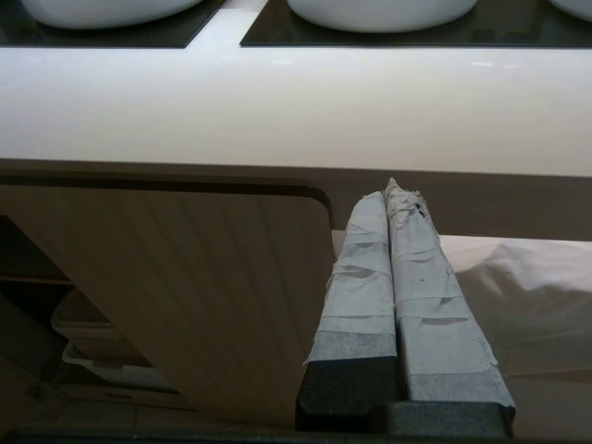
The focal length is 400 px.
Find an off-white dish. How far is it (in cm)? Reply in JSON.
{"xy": [359, 16], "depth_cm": 55.5}
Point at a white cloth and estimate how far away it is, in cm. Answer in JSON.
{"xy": [581, 304], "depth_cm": 64.2}
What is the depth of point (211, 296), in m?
0.577
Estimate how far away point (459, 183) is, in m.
0.370
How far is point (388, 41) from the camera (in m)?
0.564
